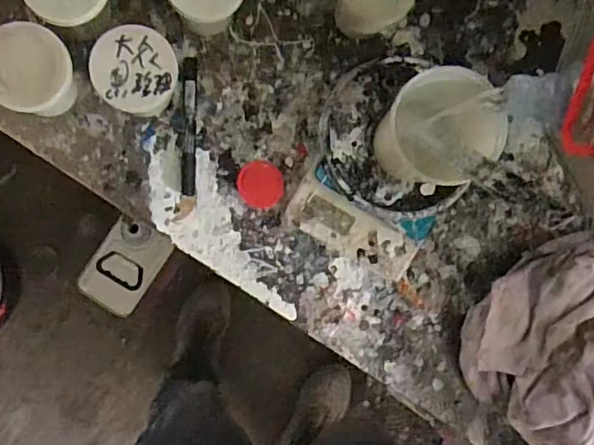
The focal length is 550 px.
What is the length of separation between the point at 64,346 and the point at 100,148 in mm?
844

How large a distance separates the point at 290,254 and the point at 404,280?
120mm

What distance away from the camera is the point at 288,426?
46.95 inches

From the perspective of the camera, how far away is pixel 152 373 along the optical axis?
1201mm

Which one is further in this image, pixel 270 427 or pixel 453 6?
pixel 270 427

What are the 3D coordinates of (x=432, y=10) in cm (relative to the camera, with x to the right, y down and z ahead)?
(14.0, -21.9, 57.1)

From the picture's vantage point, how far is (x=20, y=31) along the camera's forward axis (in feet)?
1.490

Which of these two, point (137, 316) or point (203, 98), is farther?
point (137, 316)

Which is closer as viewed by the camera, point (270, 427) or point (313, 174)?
point (313, 174)

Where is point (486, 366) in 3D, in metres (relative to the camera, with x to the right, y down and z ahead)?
(0.182, 0.138, 0.530)

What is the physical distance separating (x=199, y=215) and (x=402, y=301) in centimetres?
22.3

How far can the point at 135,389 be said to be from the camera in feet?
3.890

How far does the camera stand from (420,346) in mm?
560

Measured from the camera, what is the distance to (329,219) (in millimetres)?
538

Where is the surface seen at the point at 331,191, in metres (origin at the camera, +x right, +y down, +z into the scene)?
(0.034, -0.031, 0.537)

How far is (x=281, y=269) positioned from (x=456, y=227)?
18.5cm

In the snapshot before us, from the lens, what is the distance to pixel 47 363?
1.209 metres

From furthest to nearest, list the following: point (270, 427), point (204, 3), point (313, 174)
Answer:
point (270, 427) > point (313, 174) > point (204, 3)

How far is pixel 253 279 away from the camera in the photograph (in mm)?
541

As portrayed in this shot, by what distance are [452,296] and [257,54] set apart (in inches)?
12.41

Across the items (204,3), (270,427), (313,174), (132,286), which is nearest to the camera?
(204,3)

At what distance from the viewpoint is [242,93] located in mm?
546

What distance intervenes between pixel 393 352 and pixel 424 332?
38 millimetres
